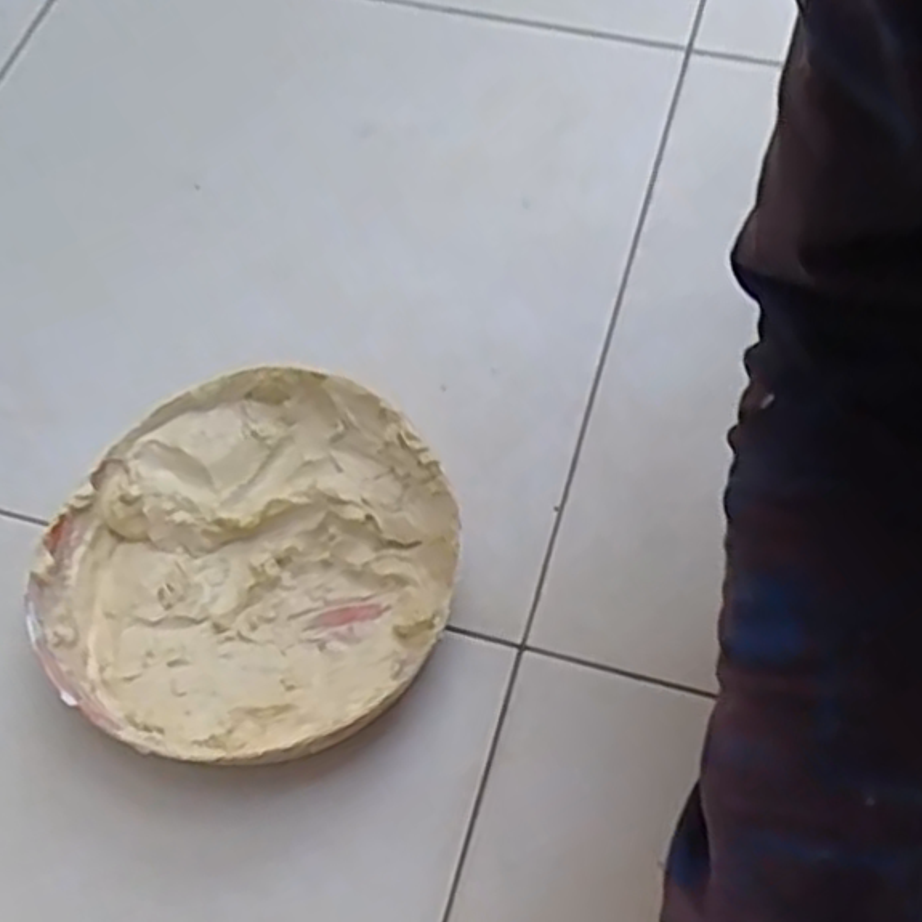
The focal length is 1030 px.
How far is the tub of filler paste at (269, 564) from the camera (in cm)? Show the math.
Edges: (29, 569), (457, 569)
True size: about 19.0 cm
Size in pixels = 457 - 29 = 428 px
Distance from the camera = focal length * true size / size in pixels = 1030 * 19.0 / 428 = 45.7 cm
